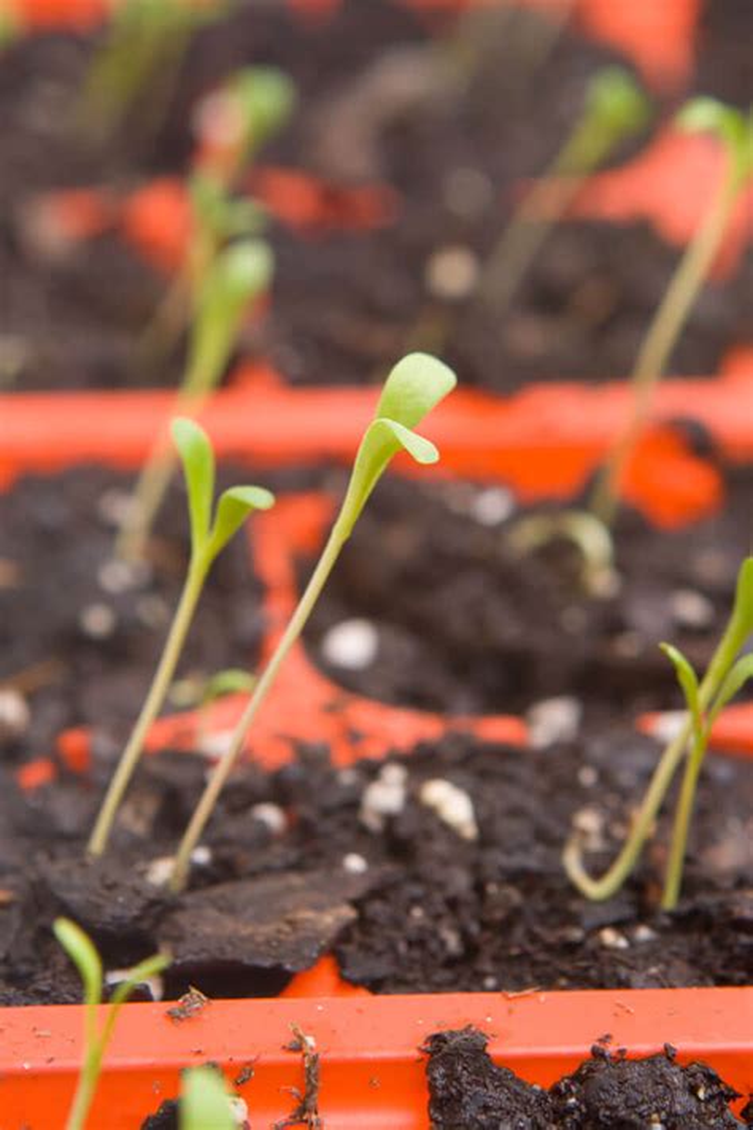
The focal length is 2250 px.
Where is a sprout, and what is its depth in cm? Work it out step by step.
Position in the image: (367, 472)
Edges: (172, 882), (434, 358)
Size in pixels = √((434 - 172)² + (882 - 358)²) = 586 px
Real size ≈ 3.8 cm
Depth = focal length × real size / size in pixels = 2250 × 3.8 / 586 = 14.6 cm
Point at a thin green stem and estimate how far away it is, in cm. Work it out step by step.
Position in the image: (256, 706)
Edges: (170, 884), (342, 528)
Size in pixels = √((342 - 170)² + (884 - 528)²) = 395 px
Real size ≈ 2.9 cm
Depth = focal length × real size / size in pixels = 2250 × 2.9 / 395 = 16.5 cm
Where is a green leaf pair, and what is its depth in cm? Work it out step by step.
Position in the image: (396, 428)
Edges: (339, 531), (436, 358)
Size in pixels = √((436 - 339)² + (531 - 358)²) = 198 px
Real size ≈ 1.3 cm
Depth = focal length × real size / size in pixels = 2250 × 1.3 / 198 = 14.8 cm
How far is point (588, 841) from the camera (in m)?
0.18
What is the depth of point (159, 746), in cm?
19.5
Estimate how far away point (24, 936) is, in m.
0.17
